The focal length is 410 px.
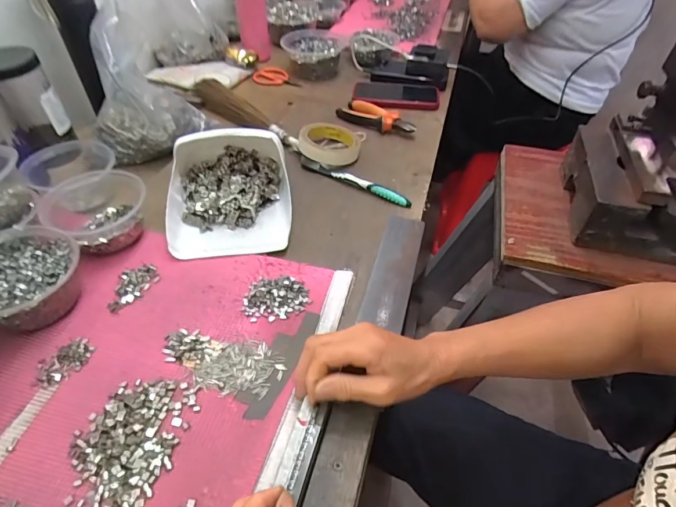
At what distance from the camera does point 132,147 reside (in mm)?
610

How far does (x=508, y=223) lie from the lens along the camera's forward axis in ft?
1.99

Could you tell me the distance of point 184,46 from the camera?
2.856 ft

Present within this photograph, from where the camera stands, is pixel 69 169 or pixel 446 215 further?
pixel 446 215

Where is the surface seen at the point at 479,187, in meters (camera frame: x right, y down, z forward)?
(0.462, -0.217, 1.338)

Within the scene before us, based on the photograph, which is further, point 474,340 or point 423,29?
point 423,29

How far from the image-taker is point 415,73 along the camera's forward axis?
0.82m

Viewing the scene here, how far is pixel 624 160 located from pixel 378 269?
1.320 ft

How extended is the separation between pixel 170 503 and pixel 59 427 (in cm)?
12.7

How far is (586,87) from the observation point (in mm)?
1006

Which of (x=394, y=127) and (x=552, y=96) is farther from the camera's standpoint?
(x=552, y=96)

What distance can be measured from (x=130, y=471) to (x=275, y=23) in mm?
968

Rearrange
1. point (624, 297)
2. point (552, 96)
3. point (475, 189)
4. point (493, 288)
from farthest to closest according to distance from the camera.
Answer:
point (475, 189) → point (552, 96) → point (493, 288) → point (624, 297)

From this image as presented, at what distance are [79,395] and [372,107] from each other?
62.2 centimetres

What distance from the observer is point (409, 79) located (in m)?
0.82

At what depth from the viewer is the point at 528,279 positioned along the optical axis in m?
0.58

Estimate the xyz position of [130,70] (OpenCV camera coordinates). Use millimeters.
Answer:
(-298, -263, 588)

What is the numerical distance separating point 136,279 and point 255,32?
69.8cm

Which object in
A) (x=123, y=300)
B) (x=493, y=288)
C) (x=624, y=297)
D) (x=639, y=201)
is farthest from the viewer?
(x=493, y=288)

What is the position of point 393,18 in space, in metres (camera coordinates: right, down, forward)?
(0.149, -0.633, 1.106)

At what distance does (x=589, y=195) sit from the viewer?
0.57 metres

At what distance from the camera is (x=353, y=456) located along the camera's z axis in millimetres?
353

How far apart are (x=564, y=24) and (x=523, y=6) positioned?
111 millimetres
